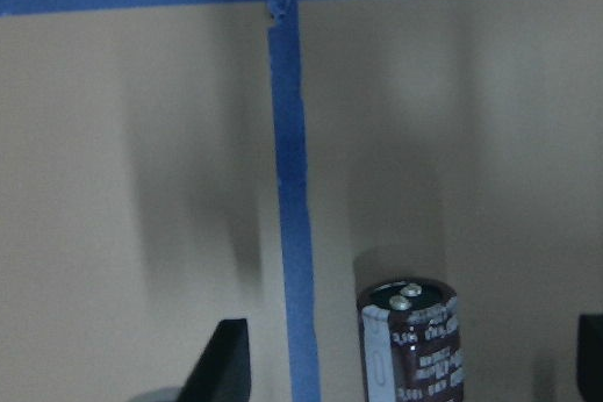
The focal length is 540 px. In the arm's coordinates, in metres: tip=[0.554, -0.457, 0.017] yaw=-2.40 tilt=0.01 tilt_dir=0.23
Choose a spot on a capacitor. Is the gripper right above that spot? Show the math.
Capacitor: pixel (410, 349)
Going straight down, the gripper lands at: (408, 328)
Error right in the image: about 0.000 m
Error up in the image: about 0.000 m
Image right, in the arm's axes = (cos(yaw), sin(yaw)) = (cos(-2.40), sin(-2.40)) = (-0.737, -0.675)
Image up, in the arm's axes = (-sin(yaw), cos(yaw)) = (0.675, -0.737)
Move = error right * image right + error up * image up = 0.000 * (-0.737, -0.675) + 0.000 * (0.675, -0.737) = (0.000, 0.000) m
New position = tip + move = (0.554, -0.457) + (0.000, 0.000) = (0.554, -0.457) m
Distance to move = sqrt(0.000^2 + 0.000^2) = 0.000 m
Lined up (within 0.02 m)? 0.000 < 0.02, so yes
